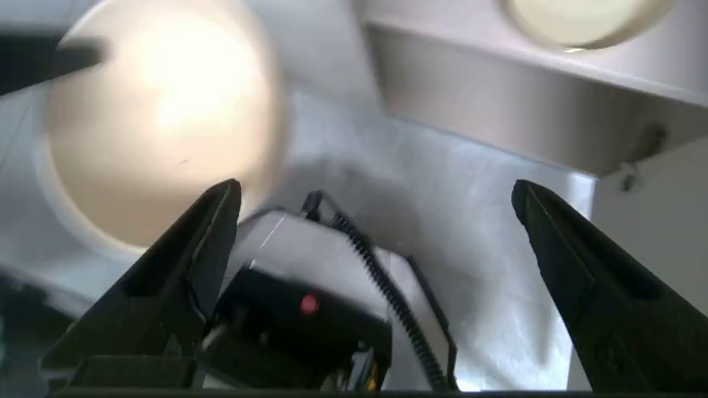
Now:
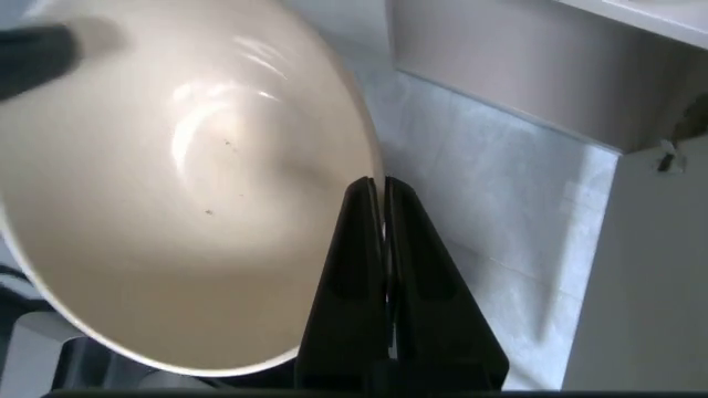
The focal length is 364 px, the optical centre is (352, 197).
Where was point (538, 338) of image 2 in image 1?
[541, 361]
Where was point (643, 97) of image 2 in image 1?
[607, 128]
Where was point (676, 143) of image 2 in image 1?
[635, 164]
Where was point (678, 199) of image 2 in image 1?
[640, 214]
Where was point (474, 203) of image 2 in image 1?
[469, 232]
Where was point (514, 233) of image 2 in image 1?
[509, 259]
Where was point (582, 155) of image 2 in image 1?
[566, 182]
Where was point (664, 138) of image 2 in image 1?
[624, 162]
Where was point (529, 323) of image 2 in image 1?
[531, 346]
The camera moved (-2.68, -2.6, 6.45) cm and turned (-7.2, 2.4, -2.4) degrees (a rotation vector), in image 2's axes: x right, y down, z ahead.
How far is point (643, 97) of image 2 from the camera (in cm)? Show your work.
In image 1: (607, 128)
Lens distortion: small
Without the rotation = (607, 128) rotated by (7.2, -2.4, 2.4) degrees = (596, 93)
Parallax in x = 596 - 643 = -47 px
Pixels from centre = 596 - 352 = 244 px
Depth = (focal length * move right - pixels from centre * move ahead) / parallax = (364 * (-2.68) - 244 * 6.45) / (-47) = (-975.52 - 1573.8) / (-47) = -2549.32 / (-47) = 54.2 cm
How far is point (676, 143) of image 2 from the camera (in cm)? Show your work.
In image 1: (635, 164)
Lens distortion: small
Without the rotation = (635, 164) rotated by (7.2, -2.4, 2.4) degrees = (618, 130)
Parallax in x = 618 - 676 = -58 px
Pixels from centre = 618 - 352 = 266 px
Depth = (focal length * move right - pixels from centre * move ahead) / parallax = (364 * (-2.68) - 266 * 6.45) / (-58) = (-975.52 - 1715.7) / (-58) = -2691.22 / (-58) = 46.4 cm
